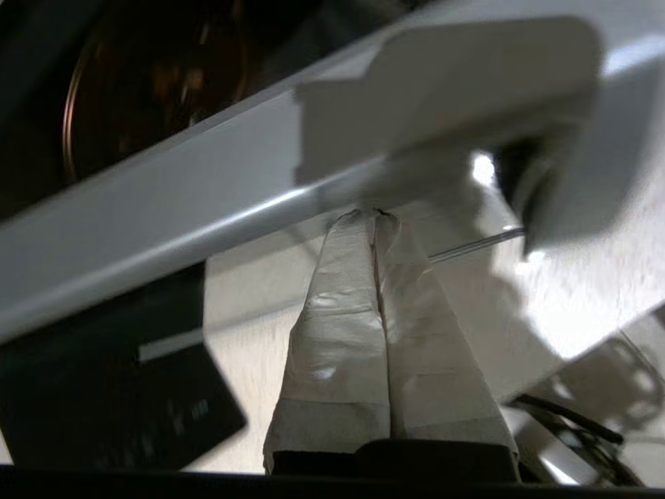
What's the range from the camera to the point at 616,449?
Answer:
about 40.7 in
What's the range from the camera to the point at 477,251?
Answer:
about 13.7 in
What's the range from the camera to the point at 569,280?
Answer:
about 12.9 in
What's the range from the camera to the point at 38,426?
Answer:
about 20.4 in
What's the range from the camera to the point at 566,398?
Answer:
about 41.9 in
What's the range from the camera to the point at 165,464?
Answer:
about 17.7 in
